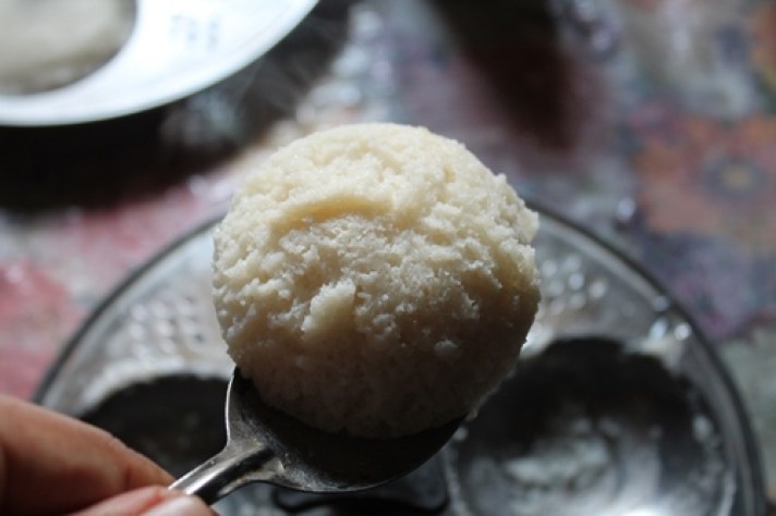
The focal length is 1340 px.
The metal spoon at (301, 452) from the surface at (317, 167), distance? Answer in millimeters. 65 mm
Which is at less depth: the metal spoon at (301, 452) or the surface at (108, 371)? The metal spoon at (301, 452)
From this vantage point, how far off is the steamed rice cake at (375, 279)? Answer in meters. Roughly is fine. 0.29 m
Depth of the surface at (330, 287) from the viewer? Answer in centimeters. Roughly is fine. 29 cm
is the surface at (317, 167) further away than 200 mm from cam Yes
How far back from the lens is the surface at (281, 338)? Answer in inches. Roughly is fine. 11 in
